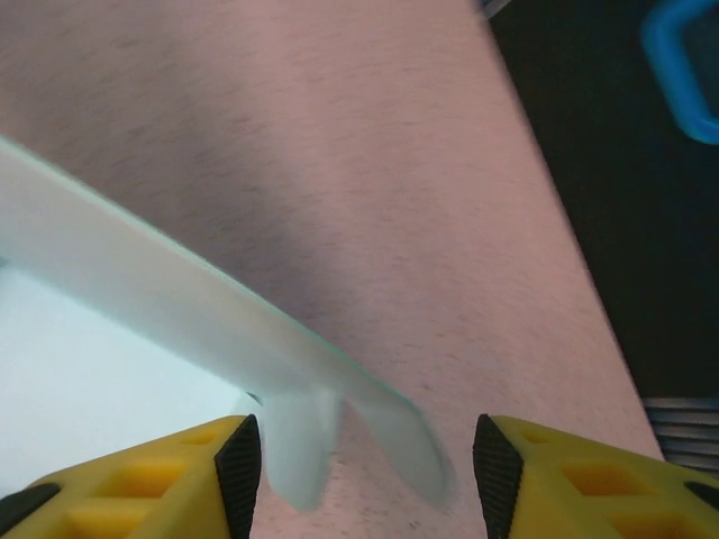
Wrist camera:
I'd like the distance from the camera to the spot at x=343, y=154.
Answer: 370 millimeters
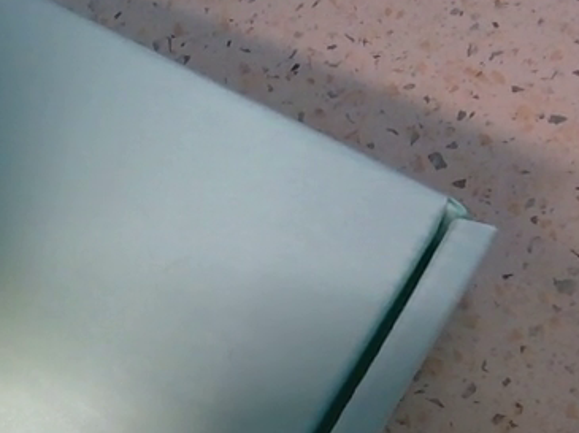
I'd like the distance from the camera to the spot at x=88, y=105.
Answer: 124 millimeters
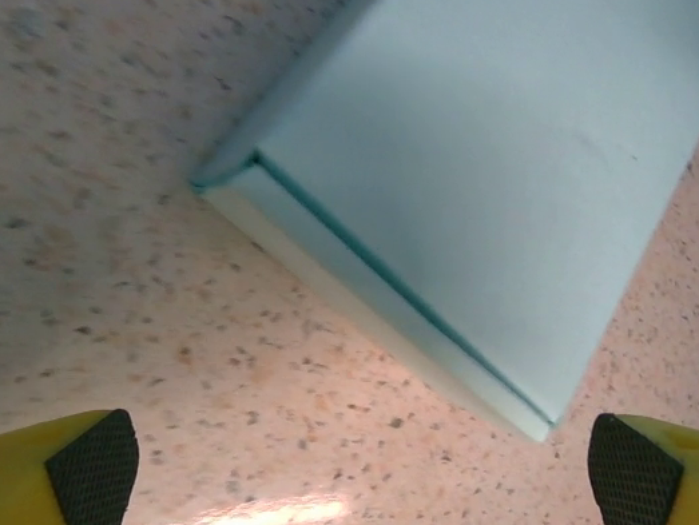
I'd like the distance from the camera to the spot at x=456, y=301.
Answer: 115 millimeters
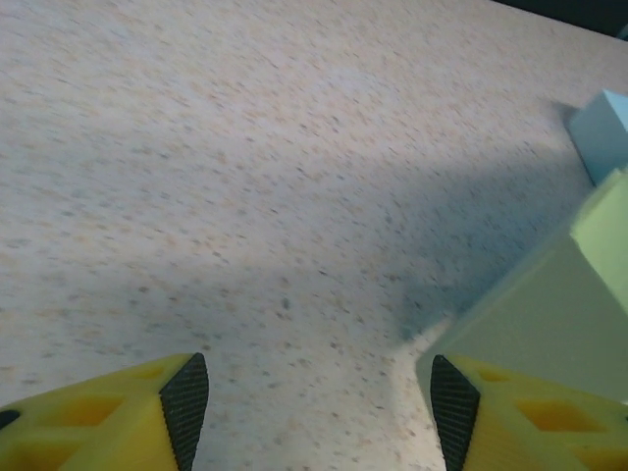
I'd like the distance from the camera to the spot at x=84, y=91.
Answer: 216 millimeters
